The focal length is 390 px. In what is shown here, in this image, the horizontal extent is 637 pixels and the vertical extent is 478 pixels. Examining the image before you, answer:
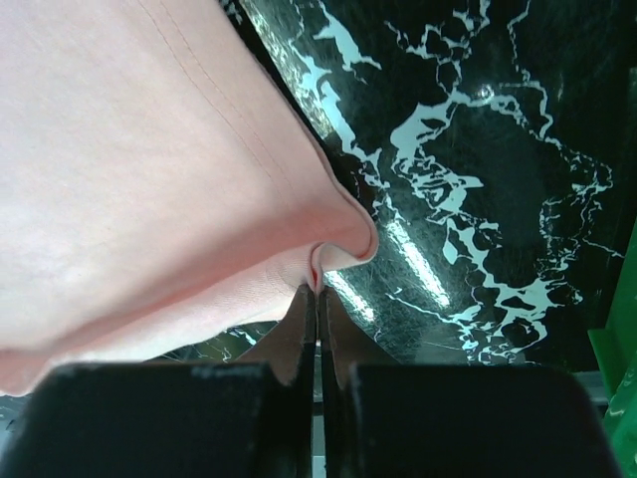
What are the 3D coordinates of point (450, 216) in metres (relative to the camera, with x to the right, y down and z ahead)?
(0.055, -0.011, 0.167)

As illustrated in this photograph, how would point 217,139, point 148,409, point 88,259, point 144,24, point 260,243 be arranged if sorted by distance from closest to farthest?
point 148,409 < point 144,24 < point 217,139 < point 260,243 < point 88,259

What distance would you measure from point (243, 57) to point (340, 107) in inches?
1.42

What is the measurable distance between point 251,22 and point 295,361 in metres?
0.102

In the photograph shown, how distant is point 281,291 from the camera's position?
0.167 metres

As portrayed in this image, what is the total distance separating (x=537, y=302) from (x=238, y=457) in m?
0.208

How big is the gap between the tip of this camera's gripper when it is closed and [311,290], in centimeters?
1.0

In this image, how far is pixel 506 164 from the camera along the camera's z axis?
14.3cm

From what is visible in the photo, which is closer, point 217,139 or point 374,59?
point 374,59

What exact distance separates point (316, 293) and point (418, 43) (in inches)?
3.42

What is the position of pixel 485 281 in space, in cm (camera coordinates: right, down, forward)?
(8.1, 1.9, 19.4)

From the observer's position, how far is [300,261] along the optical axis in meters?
0.155

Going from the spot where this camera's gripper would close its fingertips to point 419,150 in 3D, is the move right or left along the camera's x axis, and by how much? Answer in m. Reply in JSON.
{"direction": "right", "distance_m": 0.038}

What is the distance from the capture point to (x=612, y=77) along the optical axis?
11.6 centimetres

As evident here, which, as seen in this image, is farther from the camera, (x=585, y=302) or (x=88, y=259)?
(x=88, y=259)

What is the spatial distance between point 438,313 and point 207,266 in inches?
5.12

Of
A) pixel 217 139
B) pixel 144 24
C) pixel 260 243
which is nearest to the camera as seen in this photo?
pixel 144 24

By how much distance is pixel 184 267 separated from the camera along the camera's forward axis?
8.14 inches

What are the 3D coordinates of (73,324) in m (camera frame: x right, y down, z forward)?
(-0.181, 0.059, 0.281)

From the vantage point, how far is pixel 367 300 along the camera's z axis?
0.222 metres

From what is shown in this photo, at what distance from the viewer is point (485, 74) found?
12.1 centimetres

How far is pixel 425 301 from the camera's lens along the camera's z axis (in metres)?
0.214

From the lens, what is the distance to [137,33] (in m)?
0.123

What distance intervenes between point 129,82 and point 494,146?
0.431ft

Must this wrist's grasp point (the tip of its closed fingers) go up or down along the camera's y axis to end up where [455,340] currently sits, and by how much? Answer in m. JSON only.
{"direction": "down", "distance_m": 0.041}

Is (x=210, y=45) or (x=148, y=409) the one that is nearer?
(x=148, y=409)

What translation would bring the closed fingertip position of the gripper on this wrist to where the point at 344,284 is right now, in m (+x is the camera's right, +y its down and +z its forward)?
(0.014, 0.003, 0.065)
